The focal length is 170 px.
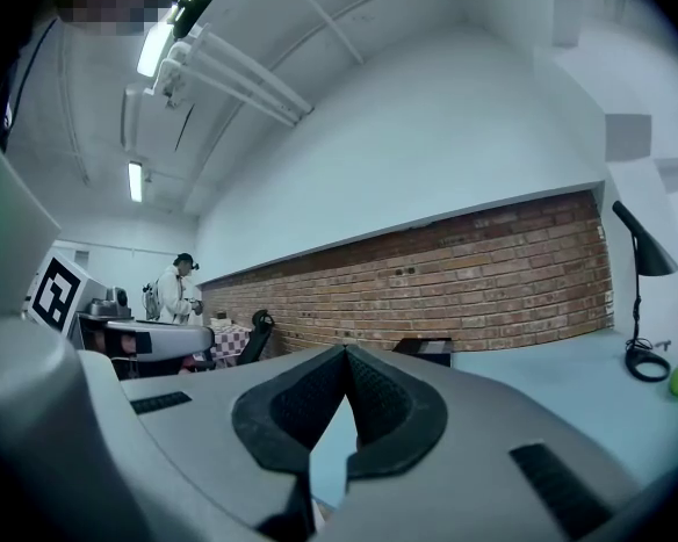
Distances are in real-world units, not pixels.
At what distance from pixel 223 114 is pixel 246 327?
8.692 feet

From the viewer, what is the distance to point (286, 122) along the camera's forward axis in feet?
4.414

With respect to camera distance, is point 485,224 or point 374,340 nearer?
point 485,224

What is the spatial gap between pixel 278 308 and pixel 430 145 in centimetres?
167.7

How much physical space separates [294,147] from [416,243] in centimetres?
136.8

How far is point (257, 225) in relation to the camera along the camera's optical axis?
1.641 meters

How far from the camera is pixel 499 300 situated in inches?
24.61

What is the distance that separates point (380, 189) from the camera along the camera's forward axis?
869 millimetres

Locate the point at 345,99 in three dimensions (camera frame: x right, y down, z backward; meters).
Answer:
(0.038, -1.373, -1.040)

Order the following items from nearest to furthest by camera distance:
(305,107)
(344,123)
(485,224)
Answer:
(485,224), (344,123), (305,107)

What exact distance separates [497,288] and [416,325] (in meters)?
0.441

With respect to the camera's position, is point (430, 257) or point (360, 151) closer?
point (430, 257)

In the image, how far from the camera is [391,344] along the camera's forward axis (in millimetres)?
941

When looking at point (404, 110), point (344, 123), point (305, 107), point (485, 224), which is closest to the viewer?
point (485, 224)

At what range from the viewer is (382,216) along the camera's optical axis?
2.819ft

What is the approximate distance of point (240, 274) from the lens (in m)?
2.125

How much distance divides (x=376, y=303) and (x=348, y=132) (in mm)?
1155

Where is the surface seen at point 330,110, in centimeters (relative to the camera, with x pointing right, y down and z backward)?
(-8.5, -132.6, -112.8)

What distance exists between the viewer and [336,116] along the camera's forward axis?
3.568ft

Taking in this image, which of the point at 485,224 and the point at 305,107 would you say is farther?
the point at 305,107

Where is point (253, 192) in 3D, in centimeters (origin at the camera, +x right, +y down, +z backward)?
(-96.9, -87.5, -175.7)

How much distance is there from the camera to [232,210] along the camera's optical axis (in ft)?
6.924

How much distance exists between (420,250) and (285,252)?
3.197ft
